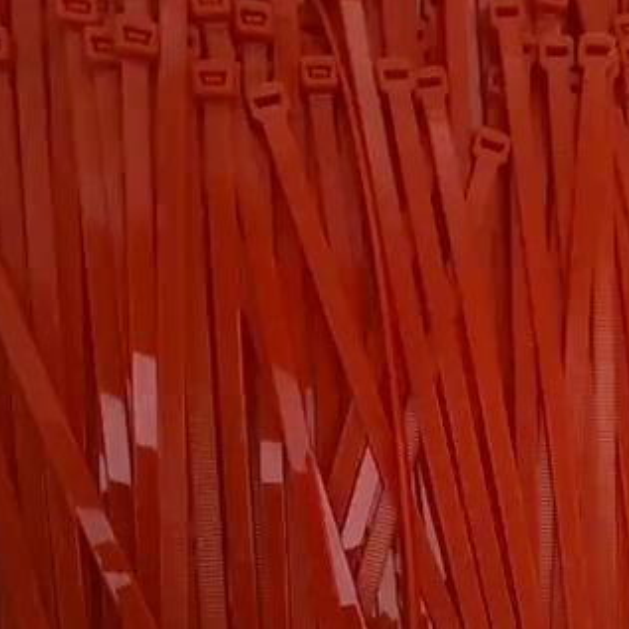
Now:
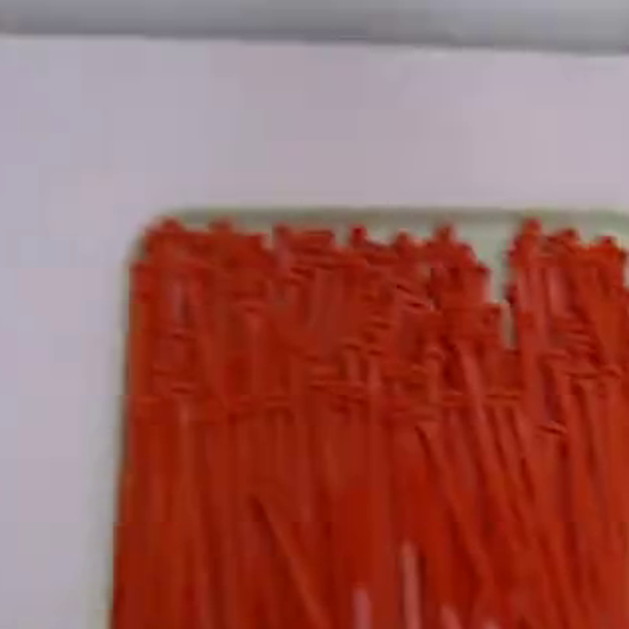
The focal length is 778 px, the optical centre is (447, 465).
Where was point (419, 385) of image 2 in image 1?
[257, 38]
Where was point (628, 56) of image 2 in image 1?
out of view
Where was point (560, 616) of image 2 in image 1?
[480, 453]
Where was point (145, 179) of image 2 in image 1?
out of view
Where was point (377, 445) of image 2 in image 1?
[176, 142]
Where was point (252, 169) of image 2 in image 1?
out of view
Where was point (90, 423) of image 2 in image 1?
out of view
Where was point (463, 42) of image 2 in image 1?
out of view
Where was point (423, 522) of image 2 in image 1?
[255, 287]
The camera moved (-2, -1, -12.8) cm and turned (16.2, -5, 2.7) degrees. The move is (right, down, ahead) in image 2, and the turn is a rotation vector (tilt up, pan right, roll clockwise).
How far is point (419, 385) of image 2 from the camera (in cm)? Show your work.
Match in image 1: (257, 38)
Lens distortion: small
Without the rotation = (257, 38) rotated by (-16.2, 5, -2.7) degrees = (330, 303)
Disparity in x = 330 - 419 = -89 px
Pixels from centre = 330 - 447 = -117 px
Depth = (focal length * move right - pixels from centre * move ahead) / disparity = (778 * (-2) - (-117) * (-12.8)) / (-89) = (-1556 - 1497.6) / (-89) = -3053.6 / (-89) = 34.3 cm
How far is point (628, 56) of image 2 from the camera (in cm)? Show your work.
Match in image 1: out of view, so can't triangulate
Depth ≈ 46.6 cm
